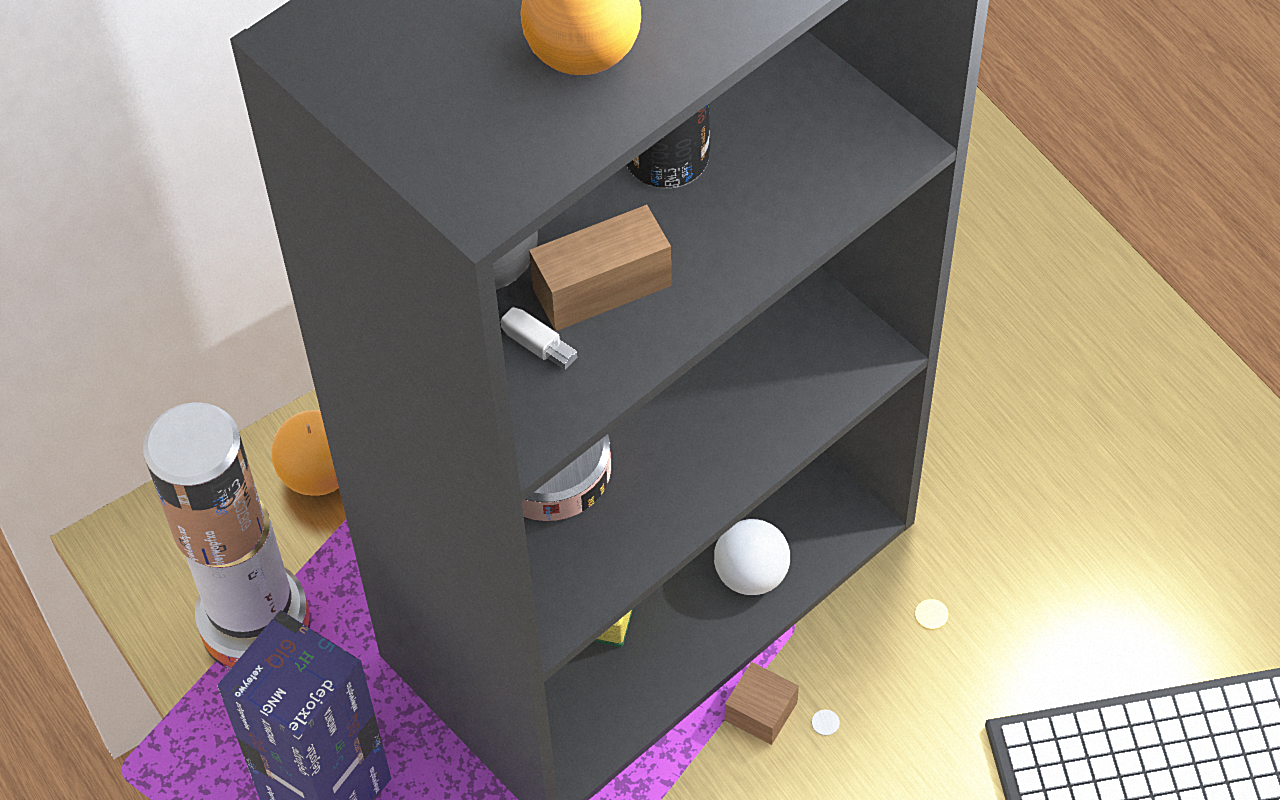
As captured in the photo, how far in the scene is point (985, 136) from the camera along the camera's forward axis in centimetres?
220.4

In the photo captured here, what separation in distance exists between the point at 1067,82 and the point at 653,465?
1.704m

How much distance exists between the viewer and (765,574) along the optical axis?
1918mm

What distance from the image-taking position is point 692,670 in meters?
1.925

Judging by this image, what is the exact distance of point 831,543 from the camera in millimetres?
1981

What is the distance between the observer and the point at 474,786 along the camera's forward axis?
1890 millimetres

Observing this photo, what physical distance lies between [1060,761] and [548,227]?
612 mm

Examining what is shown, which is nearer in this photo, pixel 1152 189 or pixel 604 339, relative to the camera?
pixel 604 339

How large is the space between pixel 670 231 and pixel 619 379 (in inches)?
4.39

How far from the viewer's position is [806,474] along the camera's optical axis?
2015 millimetres

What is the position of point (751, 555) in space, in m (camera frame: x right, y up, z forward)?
(0.084, -0.117, 1.914)

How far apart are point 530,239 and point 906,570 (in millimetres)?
596

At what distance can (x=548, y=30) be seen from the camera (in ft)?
4.188

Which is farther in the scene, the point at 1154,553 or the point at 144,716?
the point at 144,716

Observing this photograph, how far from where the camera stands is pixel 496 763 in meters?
1.867

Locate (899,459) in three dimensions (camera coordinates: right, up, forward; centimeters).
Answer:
(19.7, -4.5, 192.5)
